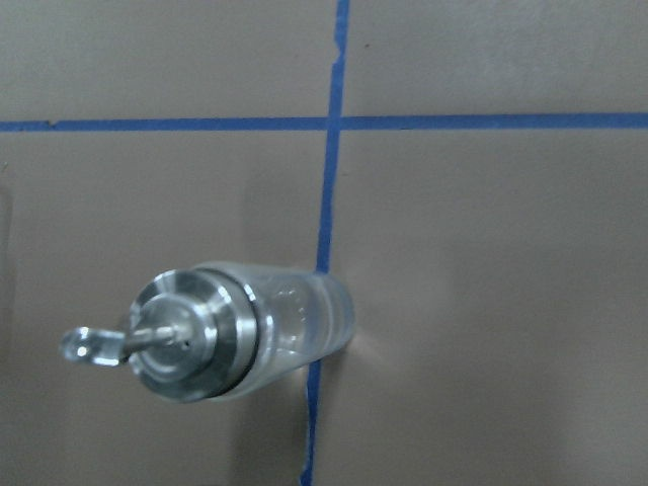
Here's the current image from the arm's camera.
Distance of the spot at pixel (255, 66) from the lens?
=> 36.8 centimeters
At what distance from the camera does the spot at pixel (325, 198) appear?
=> 34.6 centimeters
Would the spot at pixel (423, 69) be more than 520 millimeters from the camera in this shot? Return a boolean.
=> False
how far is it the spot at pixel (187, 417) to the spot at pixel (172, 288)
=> 21.5 centimeters
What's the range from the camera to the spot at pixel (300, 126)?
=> 35.5 centimeters
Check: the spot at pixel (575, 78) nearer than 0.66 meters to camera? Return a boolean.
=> True
